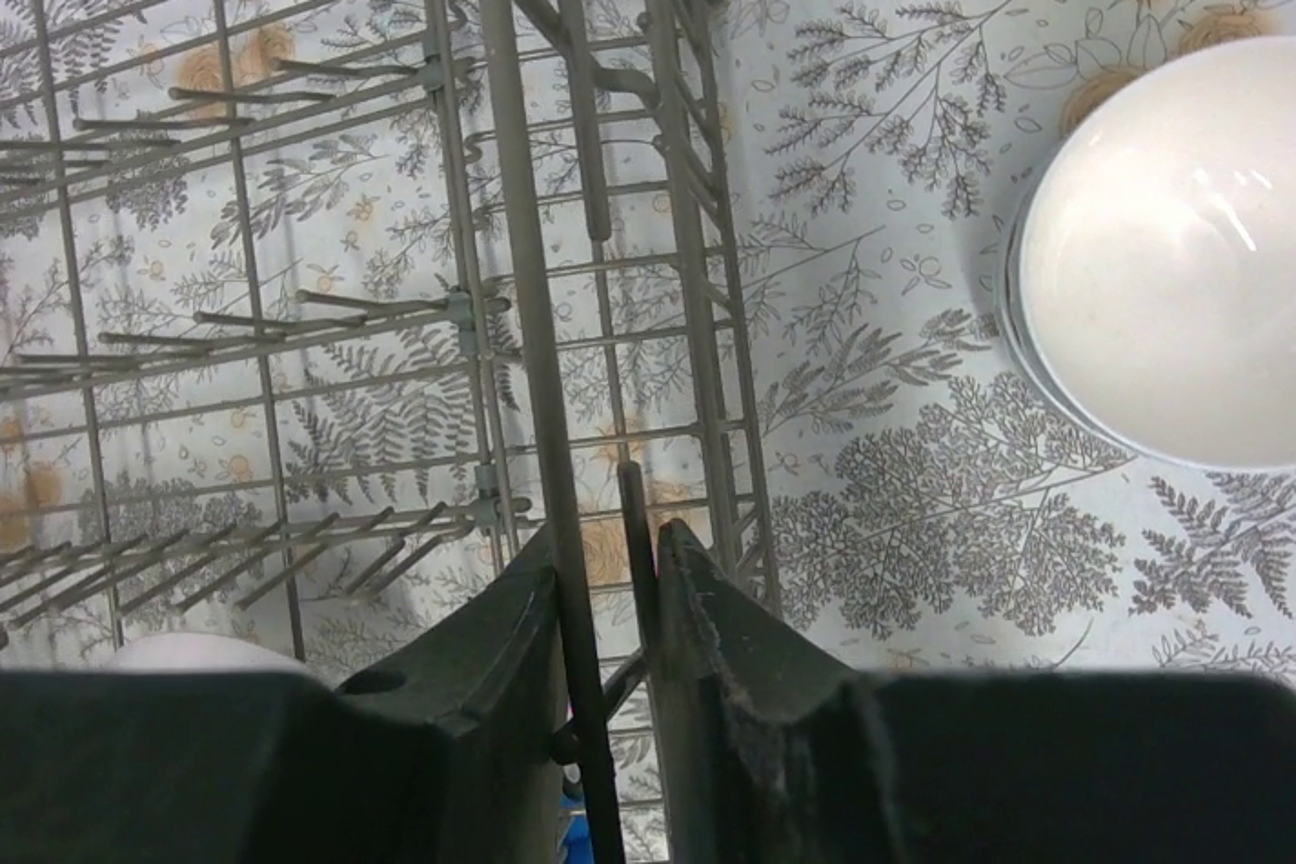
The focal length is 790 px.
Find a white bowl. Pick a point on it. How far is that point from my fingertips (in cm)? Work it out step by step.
Where the fingertips would meet: at (615, 533), depth ≈ 14.9 cm
White bowl: at (1198, 268), depth ≈ 27.7 cm
Forward = object depth - fingertip depth = 27.7 - 14.9 = 12.8 cm
Right of the fingertips ≈ 20.7 cm
Down from the fingertips ≈ -7.8 cm
Total distance = sqrt(forward^2 + right^2 + down^2) = sqrt(12.8^2 + 20.7^2 + (-7.8)^2) = 25.6 cm
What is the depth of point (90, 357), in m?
0.435
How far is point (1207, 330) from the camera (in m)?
0.271
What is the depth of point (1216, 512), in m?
0.295
